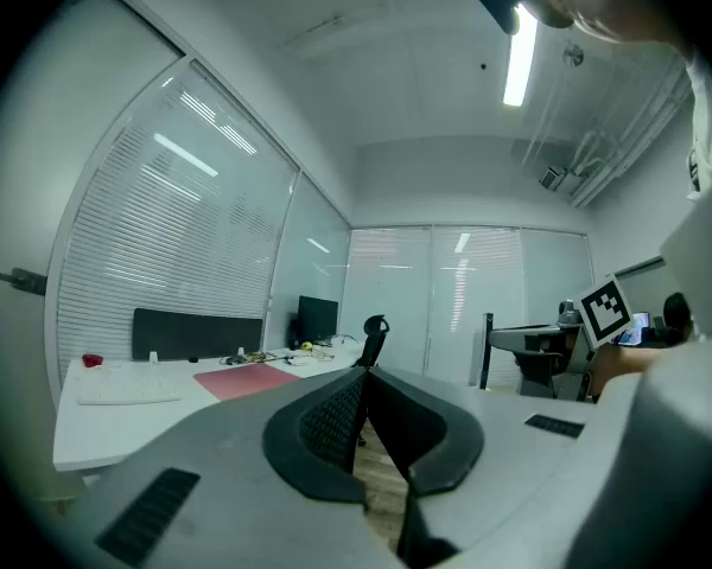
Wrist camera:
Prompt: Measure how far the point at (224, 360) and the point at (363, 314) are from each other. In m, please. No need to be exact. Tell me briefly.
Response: Close to 1.7 metres.

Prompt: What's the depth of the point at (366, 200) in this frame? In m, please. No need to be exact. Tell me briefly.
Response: Somewhere near 2.6 metres.

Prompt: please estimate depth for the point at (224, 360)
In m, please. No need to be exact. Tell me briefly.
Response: It's roughly 0.8 metres from the lens.

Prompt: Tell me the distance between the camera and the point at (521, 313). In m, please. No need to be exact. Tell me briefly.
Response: Estimated at 1.6 metres.

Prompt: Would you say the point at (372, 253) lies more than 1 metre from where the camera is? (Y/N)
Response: Y.

